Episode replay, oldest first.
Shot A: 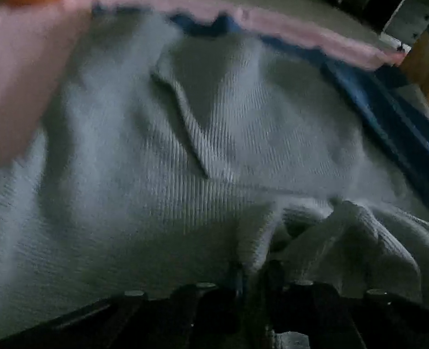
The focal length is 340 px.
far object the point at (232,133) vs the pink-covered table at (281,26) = The pink-covered table at (281,26).
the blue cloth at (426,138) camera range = 31.8 cm.
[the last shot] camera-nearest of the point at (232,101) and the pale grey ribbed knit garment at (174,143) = The pale grey ribbed knit garment at (174,143).
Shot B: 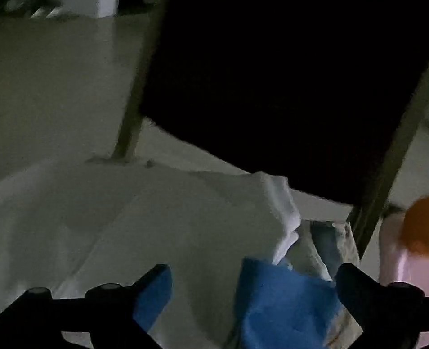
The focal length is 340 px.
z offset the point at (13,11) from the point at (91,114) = 156.3 cm.
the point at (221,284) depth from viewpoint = 20.1 cm.
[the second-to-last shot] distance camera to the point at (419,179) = 28.1 cm.
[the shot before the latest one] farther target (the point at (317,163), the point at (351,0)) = The point at (351,0).
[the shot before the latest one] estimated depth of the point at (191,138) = 23.6 cm.
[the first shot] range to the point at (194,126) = 24.3 cm.
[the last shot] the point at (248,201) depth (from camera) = 24.2 cm.
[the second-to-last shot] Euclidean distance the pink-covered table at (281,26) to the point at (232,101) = 22.8 cm.
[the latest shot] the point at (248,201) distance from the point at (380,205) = 18.8 cm.
